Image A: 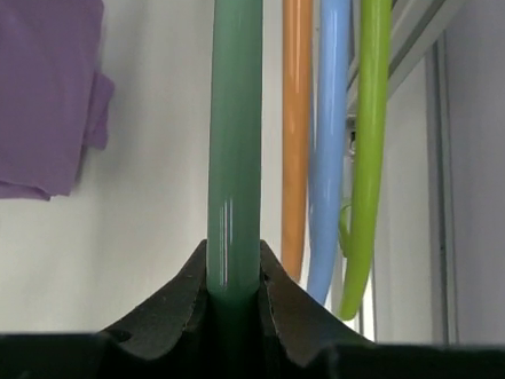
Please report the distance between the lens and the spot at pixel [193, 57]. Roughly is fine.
60 cm

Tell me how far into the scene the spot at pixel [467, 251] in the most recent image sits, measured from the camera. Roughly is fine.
54 cm

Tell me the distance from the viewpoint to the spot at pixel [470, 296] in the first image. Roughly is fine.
54 cm

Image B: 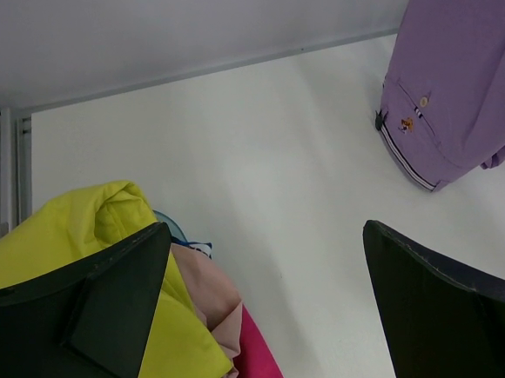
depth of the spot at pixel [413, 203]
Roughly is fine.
55 cm

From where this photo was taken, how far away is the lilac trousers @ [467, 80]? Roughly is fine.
39 cm

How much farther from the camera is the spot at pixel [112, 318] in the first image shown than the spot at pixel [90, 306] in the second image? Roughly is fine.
45 cm

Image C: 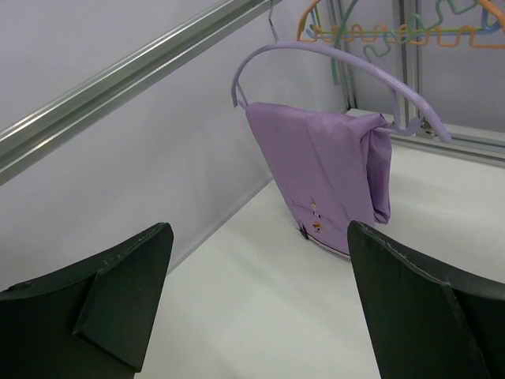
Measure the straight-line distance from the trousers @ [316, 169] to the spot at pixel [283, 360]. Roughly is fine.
33 cm

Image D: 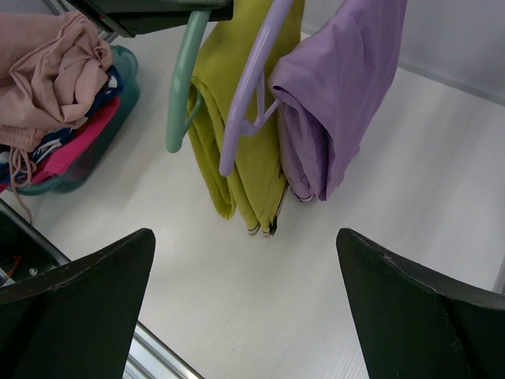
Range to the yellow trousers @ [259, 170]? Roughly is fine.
35 cm

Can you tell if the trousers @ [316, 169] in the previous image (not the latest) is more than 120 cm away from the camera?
no

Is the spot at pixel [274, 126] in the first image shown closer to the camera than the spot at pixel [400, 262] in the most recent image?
no

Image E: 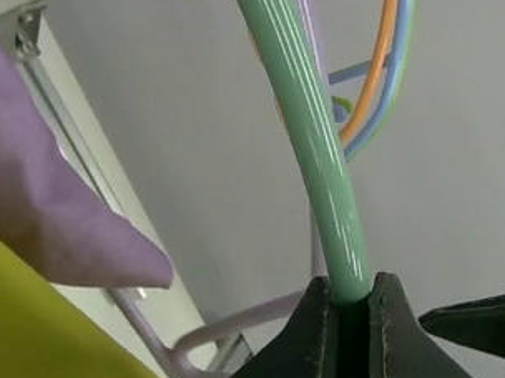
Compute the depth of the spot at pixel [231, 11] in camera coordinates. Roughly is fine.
69 cm

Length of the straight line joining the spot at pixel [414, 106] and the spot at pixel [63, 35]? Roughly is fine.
40 cm

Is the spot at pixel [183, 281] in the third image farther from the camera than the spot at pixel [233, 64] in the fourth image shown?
yes

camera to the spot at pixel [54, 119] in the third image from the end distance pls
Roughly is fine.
27 cm

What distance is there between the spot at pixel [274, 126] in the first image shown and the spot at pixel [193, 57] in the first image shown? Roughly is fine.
15 cm

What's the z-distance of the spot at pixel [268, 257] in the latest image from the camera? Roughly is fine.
79 cm

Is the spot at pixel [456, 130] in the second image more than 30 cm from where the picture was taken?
yes

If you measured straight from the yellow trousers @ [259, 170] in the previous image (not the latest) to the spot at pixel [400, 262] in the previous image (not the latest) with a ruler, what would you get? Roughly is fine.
26 cm

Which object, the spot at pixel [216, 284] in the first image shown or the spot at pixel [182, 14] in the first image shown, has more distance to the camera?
the spot at pixel [182, 14] in the first image shown

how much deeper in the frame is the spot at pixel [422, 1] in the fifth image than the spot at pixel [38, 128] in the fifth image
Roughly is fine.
41 cm

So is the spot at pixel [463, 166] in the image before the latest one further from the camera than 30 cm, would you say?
yes

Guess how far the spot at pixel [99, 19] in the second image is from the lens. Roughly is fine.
56 cm

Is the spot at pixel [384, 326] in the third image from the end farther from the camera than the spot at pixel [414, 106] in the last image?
no

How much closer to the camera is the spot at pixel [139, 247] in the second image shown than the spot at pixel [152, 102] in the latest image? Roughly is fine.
64 cm

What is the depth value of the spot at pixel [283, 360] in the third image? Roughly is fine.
53 cm

